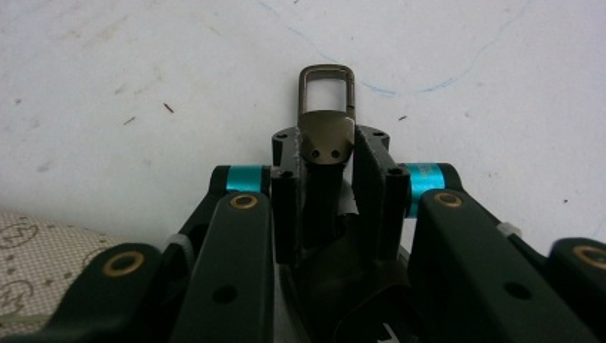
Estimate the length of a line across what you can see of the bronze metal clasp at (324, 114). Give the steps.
Real size ≈ 1.9 cm
Edges: (297, 114), (353, 114)
Size in pixels = 353 - 297 = 56 px
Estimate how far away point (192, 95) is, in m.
0.12
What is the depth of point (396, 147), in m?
0.12
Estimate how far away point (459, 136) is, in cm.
11.8
